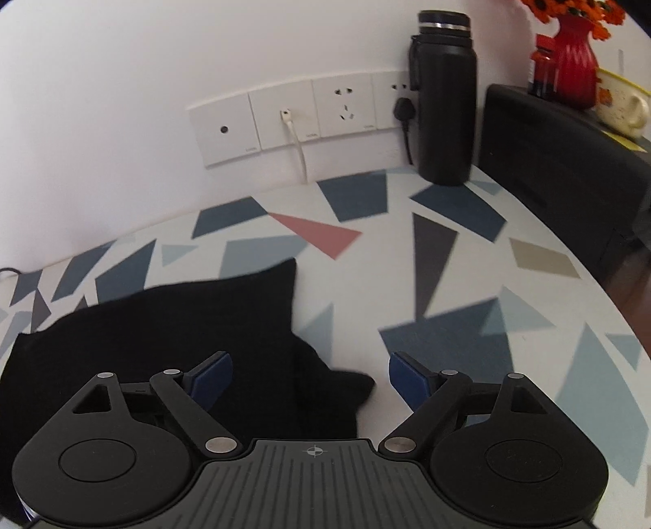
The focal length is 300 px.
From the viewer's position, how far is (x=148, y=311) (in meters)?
0.291

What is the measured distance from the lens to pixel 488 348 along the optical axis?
0.703 ft

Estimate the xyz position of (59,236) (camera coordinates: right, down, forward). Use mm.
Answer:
(-458, -86, 413)

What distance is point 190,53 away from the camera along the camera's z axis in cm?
29.4

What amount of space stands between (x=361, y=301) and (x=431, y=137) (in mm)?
260

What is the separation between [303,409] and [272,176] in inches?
13.69

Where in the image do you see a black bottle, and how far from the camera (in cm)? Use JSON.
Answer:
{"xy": [446, 98], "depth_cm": 30.7}

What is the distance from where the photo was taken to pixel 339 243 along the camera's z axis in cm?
33.2

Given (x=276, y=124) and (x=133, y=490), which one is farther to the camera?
(x=276, y=124)

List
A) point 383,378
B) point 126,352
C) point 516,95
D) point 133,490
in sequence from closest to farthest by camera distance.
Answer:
1. point 133,490
2. point 383,378
3. point 126,352
4. point 516,95

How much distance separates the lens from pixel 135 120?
335mm

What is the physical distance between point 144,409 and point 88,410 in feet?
0.060

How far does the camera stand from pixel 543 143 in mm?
278

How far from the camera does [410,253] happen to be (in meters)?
0.305

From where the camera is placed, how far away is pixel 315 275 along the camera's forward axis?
0.995 ft

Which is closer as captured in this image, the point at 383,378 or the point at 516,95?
the point at 383,378

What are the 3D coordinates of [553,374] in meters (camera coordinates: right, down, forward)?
(0.200, 0.075, 0.182)

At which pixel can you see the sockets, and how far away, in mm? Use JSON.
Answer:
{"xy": [301, 116], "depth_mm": 382}

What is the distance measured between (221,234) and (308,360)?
22.7 centimetres
